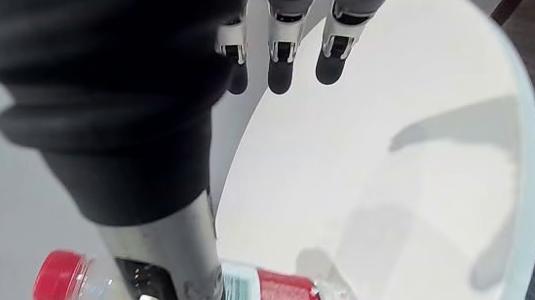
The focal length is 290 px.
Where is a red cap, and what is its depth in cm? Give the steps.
Location: (62, 266)
Edges: (40, 270), (76, 285)
Apparent size = √((76 − 40)² + (285 − 270)²) = 39 px
Physical size ≈ 2.5 cm
Distance = focal length × physical size ÷ apparent size = 290 × 2.5 ÷ 39 = 18.6 cm
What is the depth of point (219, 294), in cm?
10.2
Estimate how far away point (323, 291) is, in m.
0.233
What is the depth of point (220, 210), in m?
0.572
